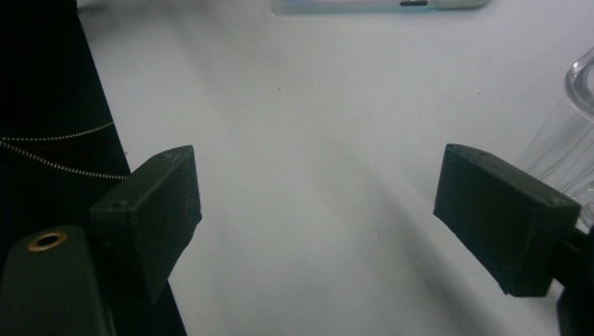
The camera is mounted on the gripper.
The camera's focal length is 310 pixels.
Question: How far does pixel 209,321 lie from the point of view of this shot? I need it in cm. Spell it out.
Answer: Fifteen centimetres

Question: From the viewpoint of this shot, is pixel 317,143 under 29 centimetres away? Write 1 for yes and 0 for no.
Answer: 1

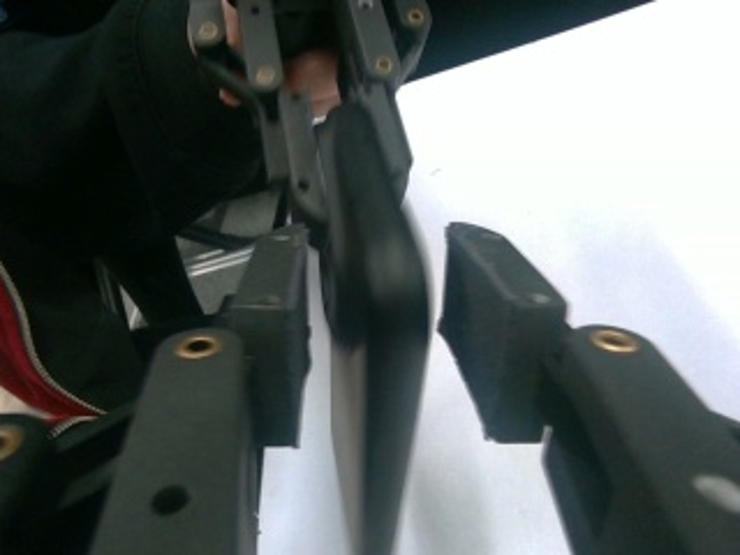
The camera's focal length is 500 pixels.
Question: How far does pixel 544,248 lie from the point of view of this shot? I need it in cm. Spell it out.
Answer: Thirty-two centimetres

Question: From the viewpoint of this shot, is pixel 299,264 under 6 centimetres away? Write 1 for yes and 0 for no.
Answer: 0

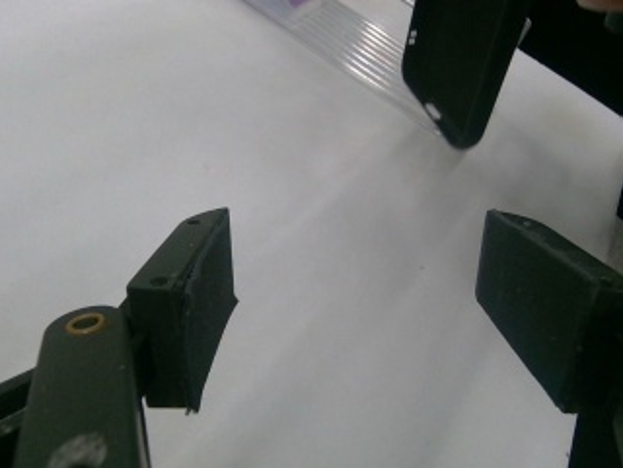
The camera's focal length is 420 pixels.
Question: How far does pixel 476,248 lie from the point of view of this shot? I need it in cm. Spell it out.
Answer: Twenty-eight centimetres

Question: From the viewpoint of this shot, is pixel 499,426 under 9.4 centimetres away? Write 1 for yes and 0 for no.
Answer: 0

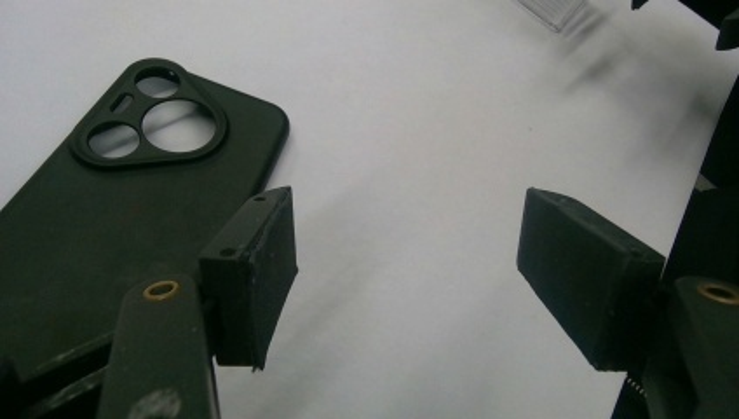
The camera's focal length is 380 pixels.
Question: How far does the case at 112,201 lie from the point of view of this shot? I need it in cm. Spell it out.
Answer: Fourteen centimetres

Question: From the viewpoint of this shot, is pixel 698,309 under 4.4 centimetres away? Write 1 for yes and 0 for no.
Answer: 0

